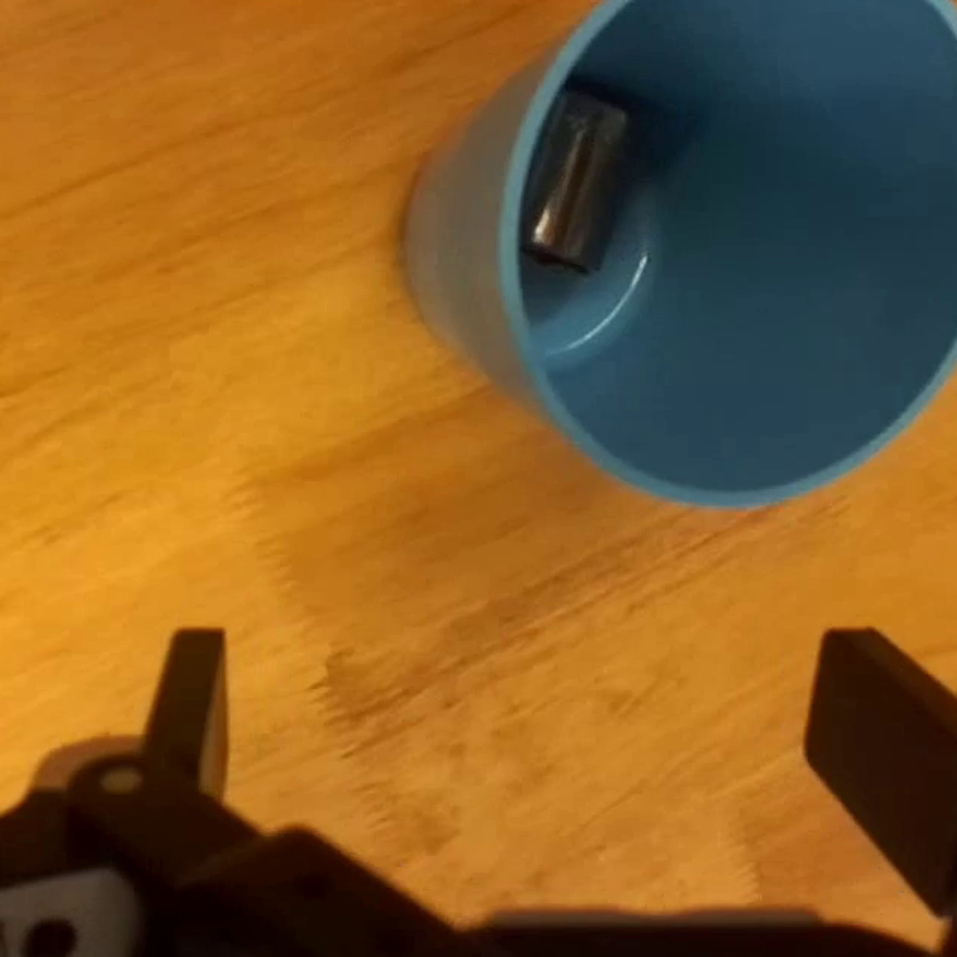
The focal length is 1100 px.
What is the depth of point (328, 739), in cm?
24.6
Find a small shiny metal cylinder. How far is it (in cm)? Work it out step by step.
Position in the image: (584, 137)
Edges: (557, 263), (591, 95)
Size in the image = √((591 − 557)² + (263 − 95)²) = 171 px
Real size ≈ 3.0 cm
Distance = focal length × real size / size in the image = 1100 × 3.0 / 171 = 19.3 cm
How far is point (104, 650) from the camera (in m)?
0.231
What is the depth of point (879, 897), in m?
0.290
